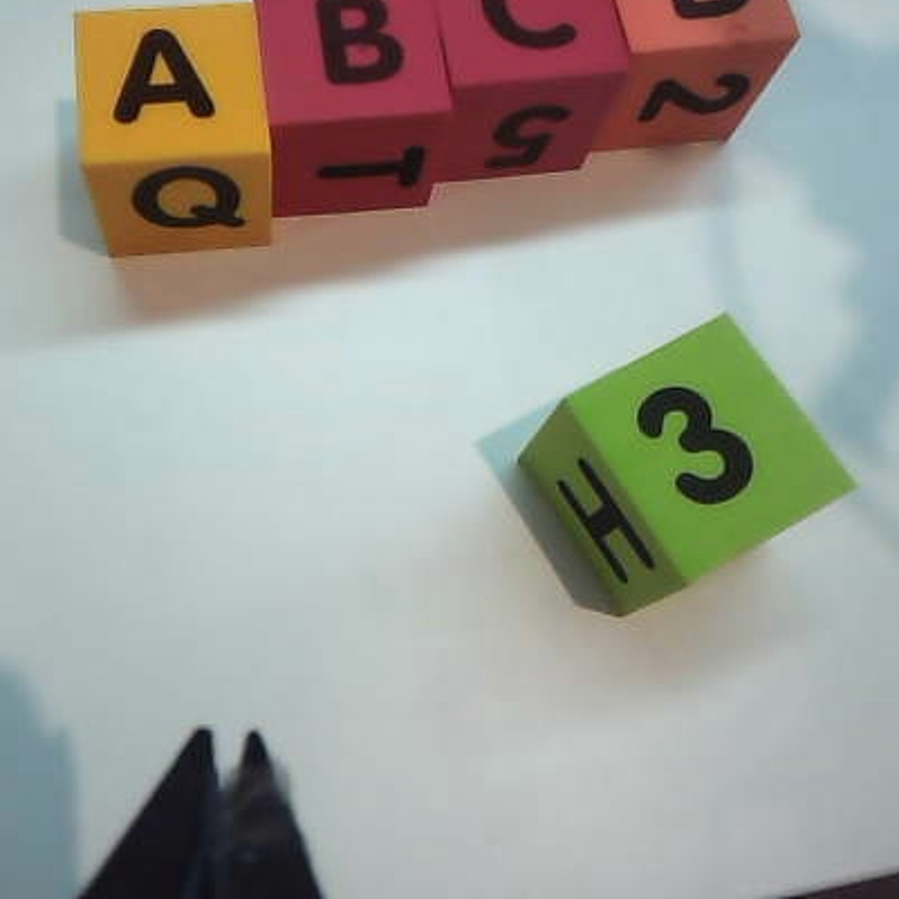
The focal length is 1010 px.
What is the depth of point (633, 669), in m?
0.271
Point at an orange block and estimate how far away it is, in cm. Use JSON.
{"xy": [705, 14], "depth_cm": 29.1}
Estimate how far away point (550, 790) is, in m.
0.259
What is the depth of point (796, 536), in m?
0.287
